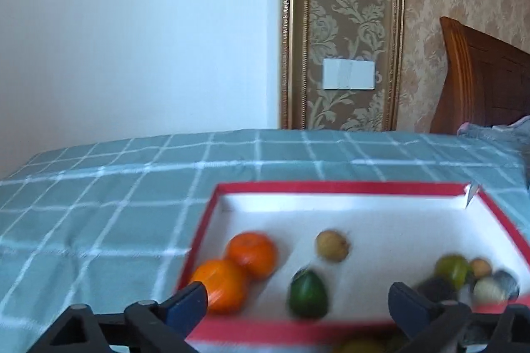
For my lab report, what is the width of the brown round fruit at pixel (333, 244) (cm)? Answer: ~3.2 cm.
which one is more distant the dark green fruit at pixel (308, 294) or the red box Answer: The red box.
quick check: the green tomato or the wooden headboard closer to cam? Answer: The green tomato.
